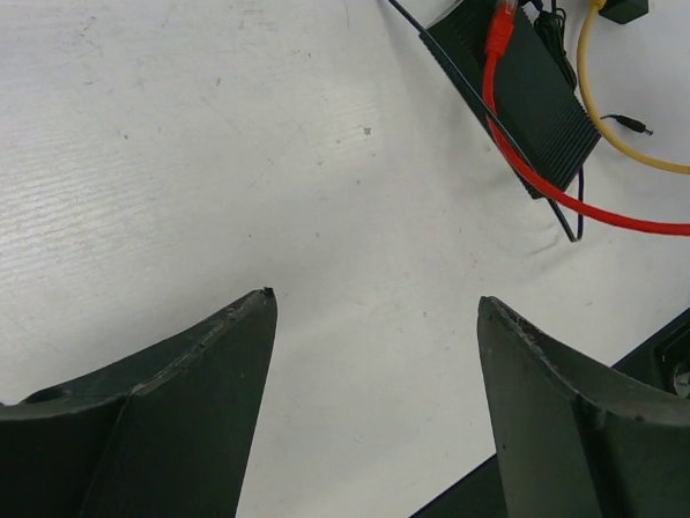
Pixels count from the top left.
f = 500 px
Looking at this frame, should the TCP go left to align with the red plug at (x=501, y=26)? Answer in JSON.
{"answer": false}
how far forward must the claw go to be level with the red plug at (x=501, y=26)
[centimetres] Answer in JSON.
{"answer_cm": 21.7}
